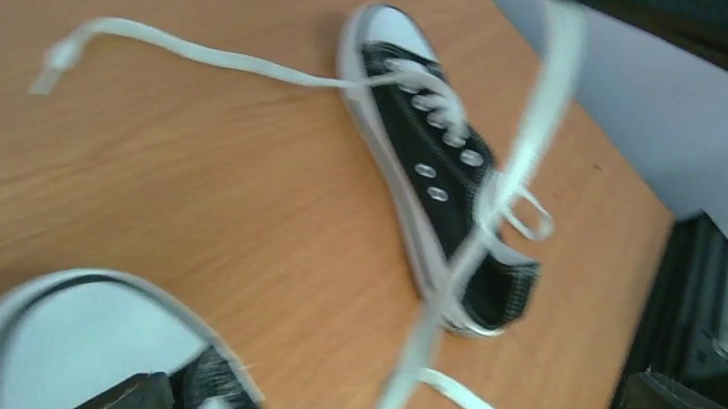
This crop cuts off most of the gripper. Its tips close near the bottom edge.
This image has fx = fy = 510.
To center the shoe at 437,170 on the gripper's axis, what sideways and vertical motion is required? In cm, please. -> Right by 2.6 centimetres; down by 3.3 centimetres
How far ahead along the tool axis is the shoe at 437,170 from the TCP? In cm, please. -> 23.8 centimetres
